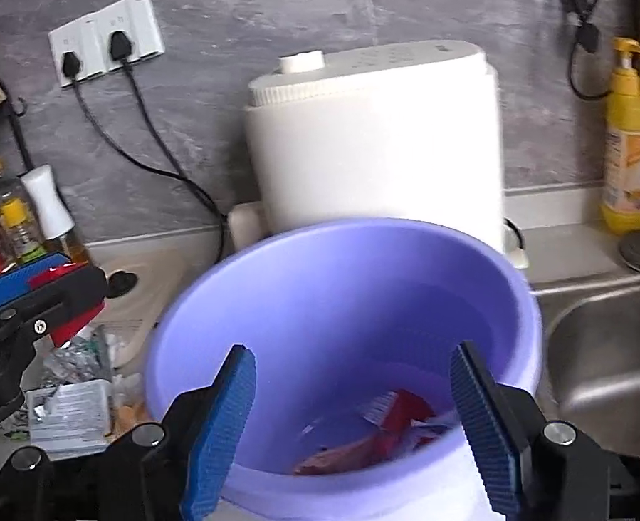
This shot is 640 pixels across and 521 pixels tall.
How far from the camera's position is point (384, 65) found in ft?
0.935

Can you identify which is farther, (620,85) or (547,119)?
(547,119)

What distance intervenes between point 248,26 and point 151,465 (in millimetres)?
496

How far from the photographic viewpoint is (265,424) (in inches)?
11.88

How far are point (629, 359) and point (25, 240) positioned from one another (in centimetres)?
83.1

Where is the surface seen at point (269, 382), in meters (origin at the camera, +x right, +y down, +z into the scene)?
(-0.037, 0.088, 0.306)

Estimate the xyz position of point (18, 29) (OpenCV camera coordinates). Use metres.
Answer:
(-0.460, -0.332, 0.470)

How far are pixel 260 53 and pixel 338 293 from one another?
1.066 feet

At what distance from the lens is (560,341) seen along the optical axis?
40.7 centimetres

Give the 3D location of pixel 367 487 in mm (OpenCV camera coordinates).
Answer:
(14, 74, 129)

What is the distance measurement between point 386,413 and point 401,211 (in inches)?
5.93

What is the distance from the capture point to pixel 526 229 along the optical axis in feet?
1.722

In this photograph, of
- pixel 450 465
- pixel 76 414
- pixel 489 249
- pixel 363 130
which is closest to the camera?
pixel 450 465

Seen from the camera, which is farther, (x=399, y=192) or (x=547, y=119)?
(x=547, y=119)

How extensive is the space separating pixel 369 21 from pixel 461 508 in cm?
46.8

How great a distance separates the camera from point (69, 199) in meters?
0.619

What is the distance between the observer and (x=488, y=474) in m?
0.079

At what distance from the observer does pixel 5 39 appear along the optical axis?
479 millimetres

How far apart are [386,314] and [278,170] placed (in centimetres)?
12.9

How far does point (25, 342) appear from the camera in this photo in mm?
124

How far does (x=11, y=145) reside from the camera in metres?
0.565

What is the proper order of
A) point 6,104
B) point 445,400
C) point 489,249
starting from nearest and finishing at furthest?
point 489,249, point 445,400, point 6,104

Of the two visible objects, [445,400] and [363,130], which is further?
[445,400]
